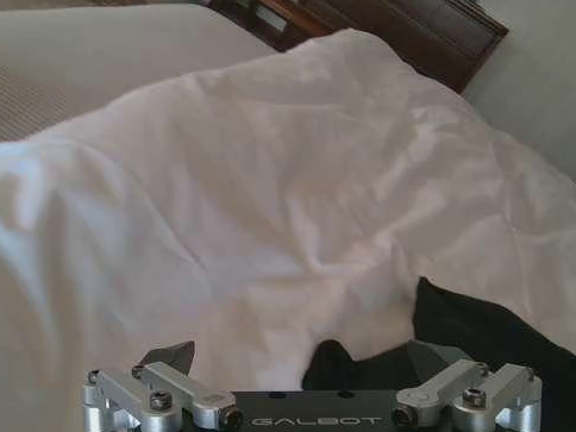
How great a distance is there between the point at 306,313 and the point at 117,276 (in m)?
0.14

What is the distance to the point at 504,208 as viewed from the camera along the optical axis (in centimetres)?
77.7

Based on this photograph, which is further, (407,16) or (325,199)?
(407,16)

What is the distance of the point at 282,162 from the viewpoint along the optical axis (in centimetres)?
47.4

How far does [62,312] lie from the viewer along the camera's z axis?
237 millimetres

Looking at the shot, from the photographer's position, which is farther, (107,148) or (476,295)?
(476,295)

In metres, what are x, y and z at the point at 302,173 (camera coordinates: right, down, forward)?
(0.015, -0.045, 0.498)

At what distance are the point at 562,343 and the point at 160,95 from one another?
48.9cm

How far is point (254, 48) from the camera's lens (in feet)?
4.80

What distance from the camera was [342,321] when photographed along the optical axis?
1.138 feet

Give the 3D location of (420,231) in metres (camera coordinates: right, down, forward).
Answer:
(0.156, 0.019, 0.556)

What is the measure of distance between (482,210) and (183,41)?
83.8 centimetres

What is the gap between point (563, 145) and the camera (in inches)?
126.55

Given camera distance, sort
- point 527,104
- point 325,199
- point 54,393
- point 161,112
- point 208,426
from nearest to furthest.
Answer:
point 208,426
point 54,393
point 161,112
point 325,199
point 527,104

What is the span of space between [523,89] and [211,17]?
2.46 metres

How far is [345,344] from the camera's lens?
1.090ft

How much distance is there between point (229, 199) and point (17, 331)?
0.19 m

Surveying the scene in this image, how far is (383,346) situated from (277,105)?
337 mm

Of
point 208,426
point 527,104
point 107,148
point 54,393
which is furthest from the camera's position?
point 527,104

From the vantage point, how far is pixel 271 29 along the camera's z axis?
10.949 ft

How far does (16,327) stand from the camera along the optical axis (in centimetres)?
20.8

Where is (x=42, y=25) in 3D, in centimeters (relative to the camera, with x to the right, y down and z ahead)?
(-45.4, -35.1, 87.1)

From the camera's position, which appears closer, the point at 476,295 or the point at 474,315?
the point at 474,315
